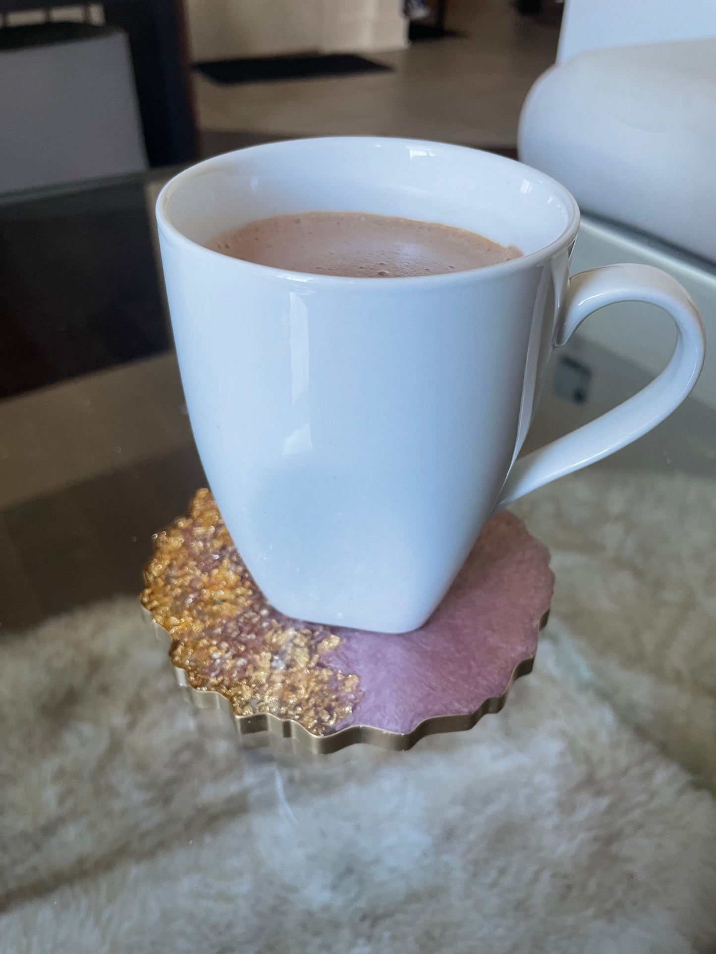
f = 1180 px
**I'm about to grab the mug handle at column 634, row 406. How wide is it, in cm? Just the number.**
3.2

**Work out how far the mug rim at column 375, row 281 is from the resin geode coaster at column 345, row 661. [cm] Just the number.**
10.1

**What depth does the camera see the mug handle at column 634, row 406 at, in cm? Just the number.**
28.5

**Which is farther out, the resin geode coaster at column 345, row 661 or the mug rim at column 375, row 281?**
resin geode coaster

